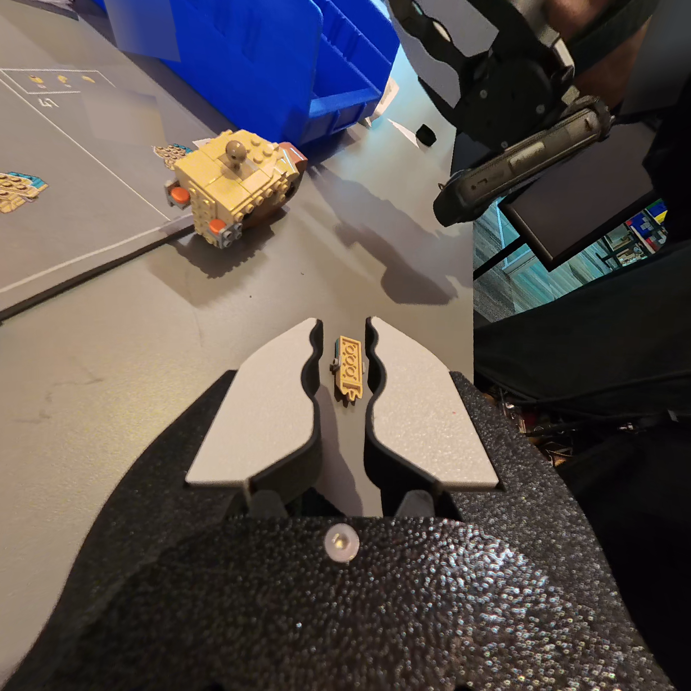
| deeper of the small tan Lego plate @ (348, 368) and the spot at (601, 189) | the spot at (601, 189) |
| direct distance the instruction sheet @ (75, 149)–the blue bin @ (261, 63) | 139 mm |
| the half-built tan Lego model @ (231, 190) distance to camera | 148 mm |
| the instruction sheet @ (75, 149) z distance from camera | 158 mm |
| far object the spot at (112, 266) vs the blue bin @ (261, 63) | the blue bin @ (261, 63) |
| straight-line distance the spot at (112, 266) to the grey table @ (112, 374) | 57 mm |
| true distance the small tan Lego plate @ (348, 368) to the half-built tan Lego model @ (231, 190) | 118 mm |
| depth reading for the grey table @ (112, 374) | 124 mm |
